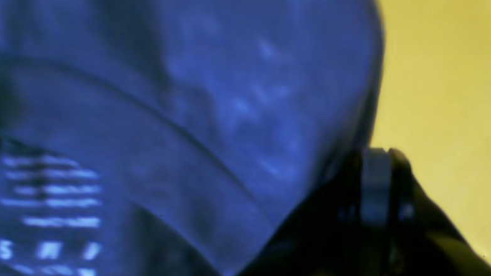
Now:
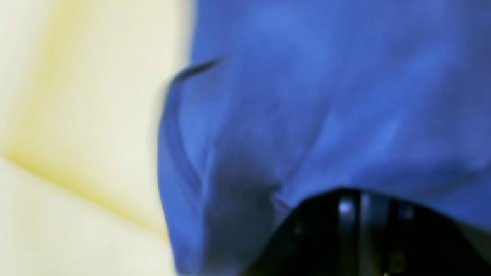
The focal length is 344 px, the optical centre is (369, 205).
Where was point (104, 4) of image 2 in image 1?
out of view
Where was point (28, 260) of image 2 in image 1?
out of view
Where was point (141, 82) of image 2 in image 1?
out of view
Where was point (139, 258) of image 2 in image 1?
out of view
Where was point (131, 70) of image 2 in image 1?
out of view
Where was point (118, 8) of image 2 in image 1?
out of view
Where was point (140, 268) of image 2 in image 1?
out of view
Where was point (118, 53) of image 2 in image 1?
out of view
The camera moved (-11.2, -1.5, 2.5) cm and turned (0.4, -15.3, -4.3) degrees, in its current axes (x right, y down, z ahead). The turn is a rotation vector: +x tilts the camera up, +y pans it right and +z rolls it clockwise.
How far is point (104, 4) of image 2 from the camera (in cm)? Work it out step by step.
Match in image 1: out of view, so can't triangulate
Depth ≈ 12.7 cm
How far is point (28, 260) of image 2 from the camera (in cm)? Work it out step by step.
Match in image 1: out of view, so can't triangulate
Depth ≈ 12.8 cm
